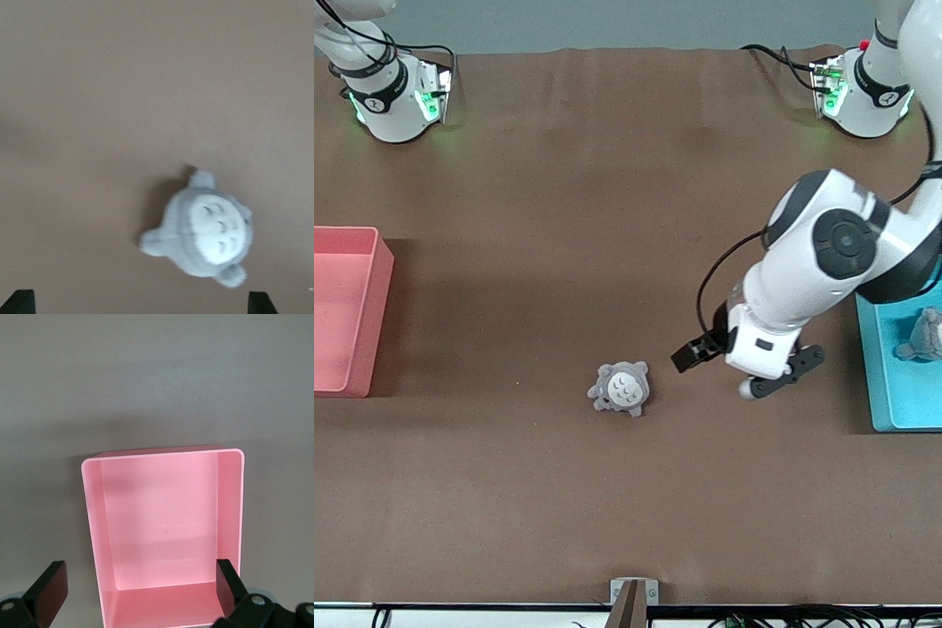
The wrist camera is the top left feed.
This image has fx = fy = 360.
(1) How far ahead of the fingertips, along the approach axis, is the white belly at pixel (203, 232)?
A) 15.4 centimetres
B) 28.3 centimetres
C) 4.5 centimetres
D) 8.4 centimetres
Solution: A) 15.4 centimetres
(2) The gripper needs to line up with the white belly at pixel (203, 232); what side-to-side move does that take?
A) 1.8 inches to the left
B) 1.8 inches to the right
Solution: B) 1.8 inches to the right
